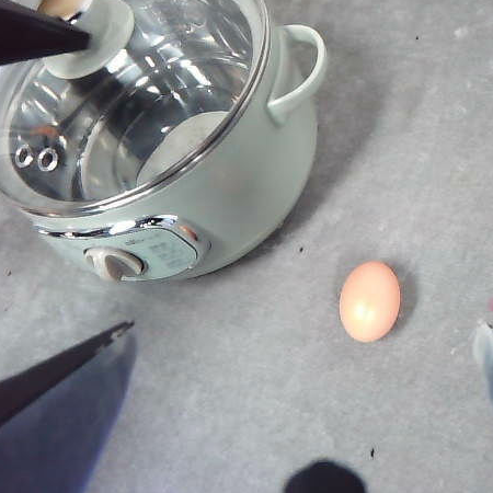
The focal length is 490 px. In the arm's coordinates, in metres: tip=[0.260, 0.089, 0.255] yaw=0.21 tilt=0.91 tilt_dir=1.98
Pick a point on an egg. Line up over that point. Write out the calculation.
Egg: pixel (369, 300)
Where the gripper would land: (406, 458)
Offset right in the picture ≈ -0.014 m
Offset up in the picture ≈ 0.095 m
Picture right, in the arm's axes = (cos(yaw), sin(yaw)) = (cos(0.21), sin(0.21)) = (0.978, 0.208)
Picture up, in the arm's axes = (-sin(yaw), cos(yaw)) = (-0.208, 0.978)
Move = offset right × picture right + offset up × picture up = -0.014 × (0.978, 0.208) + 0.095 × (-0.208, 0.978) = (-0.033, 0.090) m
New position = tip + move = (0.260, 0.089) + (-0.033, 0.090) = (0.227, 0.179) m
Length of the move = √((-0.033)² + 0.090²) = 0.096 m
Lined up before moving (within 0.02 m)? 0.096 ≥ 0.02, so no
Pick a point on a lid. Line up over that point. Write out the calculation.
Lid: pixel (82, 132)
Where the gripper would land: (406, 458)
Offset right in the picture ≈ -0.248 m
Offset up in the picture ≈ 0.251 m
Picture right, in the arm's axes = (cos(yaw), sin(yaw)) = (cos(0.21), sin(0.21)) = (0.978, 0.208)
Picture up, in the arm's axes = (-sin(yaw), cos(yaw)) = (-0.208, 0.978)
Move = offset right × picture right + offset up × picture up = -0.248 × (0.978, 0.208) + 0.251 × (-0.208, 0.978) = (-0.295, 0.194) m
New position = tip + move = (0.260, 0.089) + (-0.295, 0.194) = (-0.035, 0.283) m
Length of the move = √((-0.295)² + 0.194²) = 0.353 m
Lined up before moving (within 0.02 m)? 0.353 ≥ 0.02, so no
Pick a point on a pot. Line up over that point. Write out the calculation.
Pot: pixel (152, 150)
Where the gripper would land: (406, 458)
Offset right in the picture ≈ -0.214 m
Offset up in the picture ≈ 0.266 m
Picture right, in the arm's axes = (cos(yaw), sin(yaw)) = (cos(0.21), sin(0.21)) = (0.978, 0.208)
Picture up, in the arm's axes = (-sin(yaw), cos(yaw)) = (-0.208, 0.978)
Move = offset right × picture right + offset up × picture up = -0.214 × (0.978, 0.208) + 0.266 × (-0.208, 0.978) = (-0.265, 0.216) m
New position = tip + move = (0.260, 0.089) + (-0.265, 0.216) = (-0.005, 0.305) m
Length of the move = √((-0.265)² + 0.216²) = 0.342 m
Lined up before moving (within 0.02 m)? 0.342 ≥ 0.02, so no
